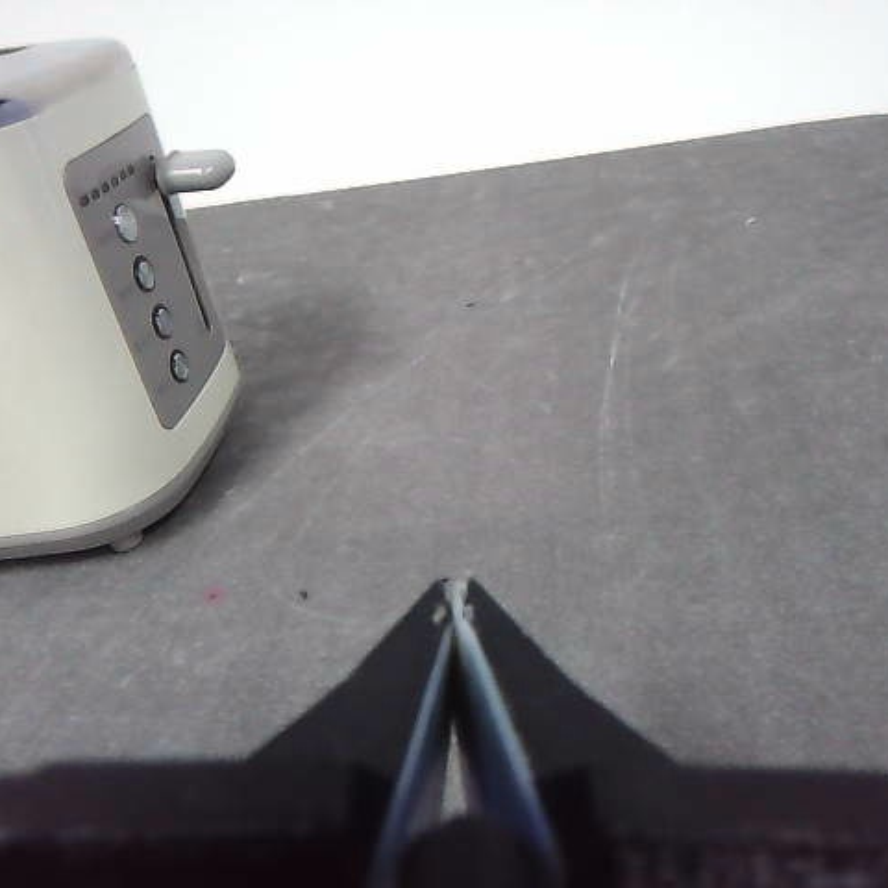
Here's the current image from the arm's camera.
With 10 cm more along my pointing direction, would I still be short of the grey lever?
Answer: yes
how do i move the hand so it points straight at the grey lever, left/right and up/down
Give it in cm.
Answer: Approximately 10.7 cm to the left and 5.1 cm up.
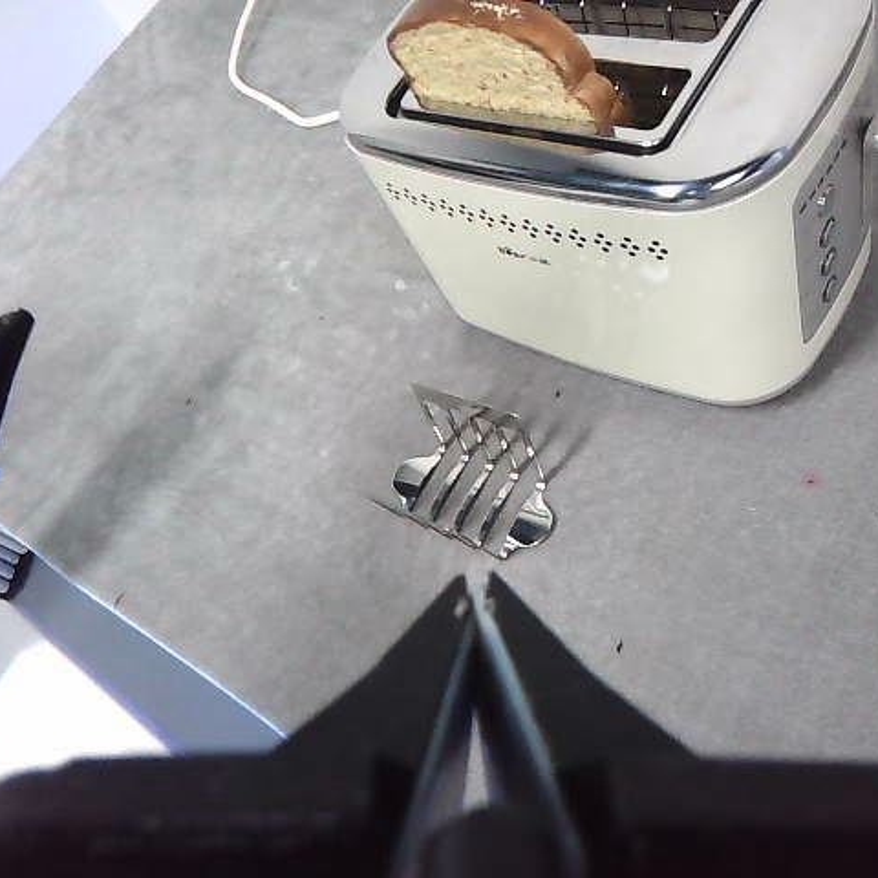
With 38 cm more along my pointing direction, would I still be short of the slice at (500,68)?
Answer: no
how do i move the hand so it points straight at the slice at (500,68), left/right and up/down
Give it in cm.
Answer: Approximately 1.0 cm to the right and 9.1 cm up.
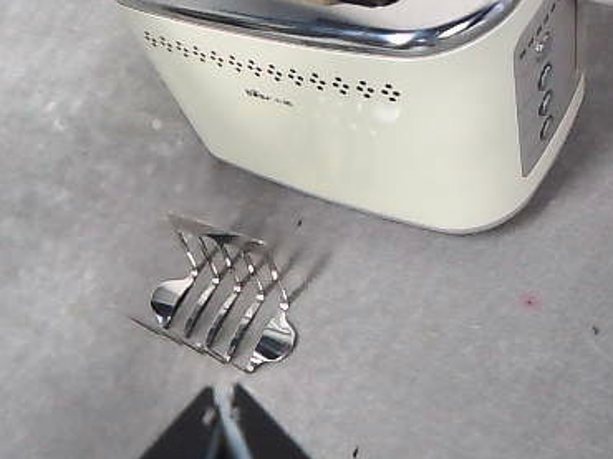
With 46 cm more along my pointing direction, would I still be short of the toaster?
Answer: no
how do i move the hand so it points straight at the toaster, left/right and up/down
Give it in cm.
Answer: Approximately 7.8 cm to the right and 0.4 cm up.
